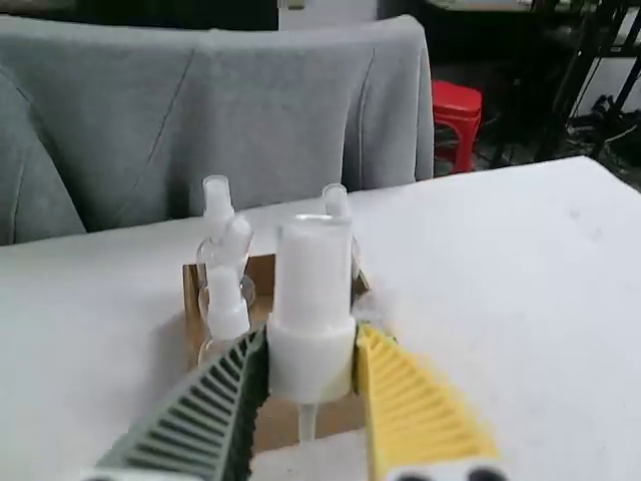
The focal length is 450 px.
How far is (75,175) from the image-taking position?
0.47 metres

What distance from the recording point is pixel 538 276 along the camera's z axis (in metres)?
0.48

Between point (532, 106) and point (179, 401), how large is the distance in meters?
2.15

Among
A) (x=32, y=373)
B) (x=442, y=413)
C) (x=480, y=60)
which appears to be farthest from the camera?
(x=480, y=60)

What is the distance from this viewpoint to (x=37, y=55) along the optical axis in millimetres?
389

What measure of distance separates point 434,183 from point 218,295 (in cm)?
43.1

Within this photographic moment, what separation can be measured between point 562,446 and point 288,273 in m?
0.33

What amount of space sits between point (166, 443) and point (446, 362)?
34.9 centimetres

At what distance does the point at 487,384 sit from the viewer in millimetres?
379

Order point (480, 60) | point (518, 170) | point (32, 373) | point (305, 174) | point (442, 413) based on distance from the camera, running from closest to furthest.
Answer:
point (442, 413) < point (32, 373) < point (305, 174) < point (518, 170) < point (480, 60)

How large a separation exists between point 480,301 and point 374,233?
0.455 feet

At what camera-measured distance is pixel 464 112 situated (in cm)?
155.4

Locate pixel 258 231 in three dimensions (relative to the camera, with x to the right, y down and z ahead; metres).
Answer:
(-0.070, -0.012, 0.509)

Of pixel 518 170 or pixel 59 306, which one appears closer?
pixel 59 306

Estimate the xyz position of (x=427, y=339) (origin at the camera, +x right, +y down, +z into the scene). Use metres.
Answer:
(0.097, 0.088, 0.413)

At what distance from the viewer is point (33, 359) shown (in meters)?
0.38

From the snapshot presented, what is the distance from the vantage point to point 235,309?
0.859 feet

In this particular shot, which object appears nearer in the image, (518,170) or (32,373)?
(32,373)

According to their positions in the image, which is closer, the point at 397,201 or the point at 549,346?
the point at 549,346

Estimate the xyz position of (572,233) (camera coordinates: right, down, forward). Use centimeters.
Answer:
(30.3, -1.0, 54.7)

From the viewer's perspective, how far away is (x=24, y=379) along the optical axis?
1.185ft

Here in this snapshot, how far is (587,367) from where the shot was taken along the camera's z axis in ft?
1.30

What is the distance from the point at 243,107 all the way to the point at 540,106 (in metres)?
1.82
